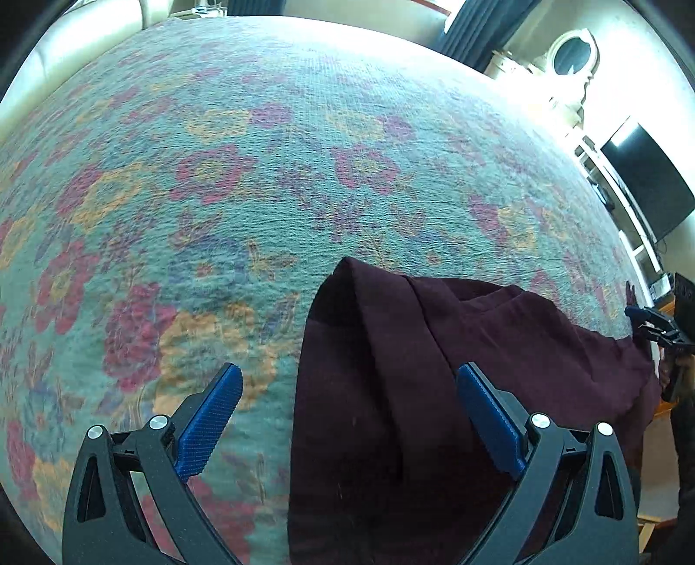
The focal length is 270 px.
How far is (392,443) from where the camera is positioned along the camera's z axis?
0.110m

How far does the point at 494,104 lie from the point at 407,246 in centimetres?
75.2

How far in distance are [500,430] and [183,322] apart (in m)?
0.158

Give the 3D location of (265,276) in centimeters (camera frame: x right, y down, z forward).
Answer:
(-5.0, -0.9, 15.5)

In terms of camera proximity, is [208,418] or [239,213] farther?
[239,213]

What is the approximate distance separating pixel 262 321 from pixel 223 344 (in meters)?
0.026

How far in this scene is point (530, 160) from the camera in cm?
41.2

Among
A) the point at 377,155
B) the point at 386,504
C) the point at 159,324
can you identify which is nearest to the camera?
the point at 386,504

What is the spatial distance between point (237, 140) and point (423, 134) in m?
0.228

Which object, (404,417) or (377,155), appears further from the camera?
(377,155)

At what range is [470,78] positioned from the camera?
2.239ft

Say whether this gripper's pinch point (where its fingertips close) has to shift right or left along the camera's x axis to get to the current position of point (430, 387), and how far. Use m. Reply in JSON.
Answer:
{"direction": "right", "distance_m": 0.041}

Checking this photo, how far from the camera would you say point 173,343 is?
0.403ft

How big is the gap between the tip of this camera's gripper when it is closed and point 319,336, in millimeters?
20

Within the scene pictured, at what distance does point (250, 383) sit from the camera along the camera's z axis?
12.7 cm

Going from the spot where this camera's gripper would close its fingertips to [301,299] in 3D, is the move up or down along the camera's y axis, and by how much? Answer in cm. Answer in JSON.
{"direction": "up", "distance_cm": 3.1}

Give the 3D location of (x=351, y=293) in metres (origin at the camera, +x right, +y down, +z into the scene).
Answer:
(0.002, 0.000, 0.141)

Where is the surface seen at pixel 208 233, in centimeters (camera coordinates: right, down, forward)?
(-9.2, -3.9, 15.6)

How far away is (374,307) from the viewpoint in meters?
0.137

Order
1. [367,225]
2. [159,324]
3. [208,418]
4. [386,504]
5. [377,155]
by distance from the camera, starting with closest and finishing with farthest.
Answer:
[208,418] → [386,504] → [159,324] → [367,225] → [377,155]

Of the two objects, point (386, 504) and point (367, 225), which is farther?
point (367, 225)

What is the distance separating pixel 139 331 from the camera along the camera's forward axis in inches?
4.64

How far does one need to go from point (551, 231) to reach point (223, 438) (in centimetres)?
43.6

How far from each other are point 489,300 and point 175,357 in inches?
8.13

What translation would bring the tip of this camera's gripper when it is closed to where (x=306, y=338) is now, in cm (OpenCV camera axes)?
(-2.2, -1.1, 0.5)

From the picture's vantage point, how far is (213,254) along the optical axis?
15.1 cm

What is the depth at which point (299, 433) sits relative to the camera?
0.373ft
